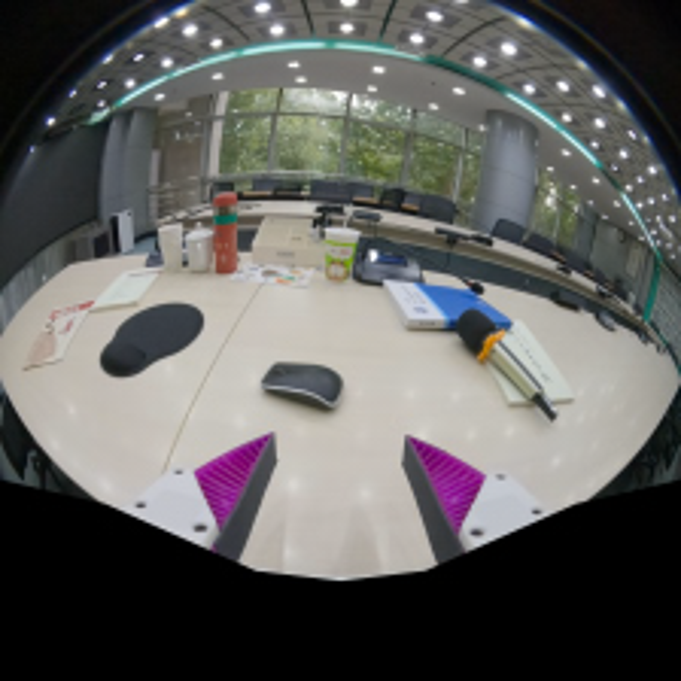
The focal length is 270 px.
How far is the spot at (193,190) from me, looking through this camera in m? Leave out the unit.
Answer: 4.15
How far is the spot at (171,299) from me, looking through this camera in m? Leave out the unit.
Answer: 0.53
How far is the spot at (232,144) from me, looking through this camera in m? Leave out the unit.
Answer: 3.88
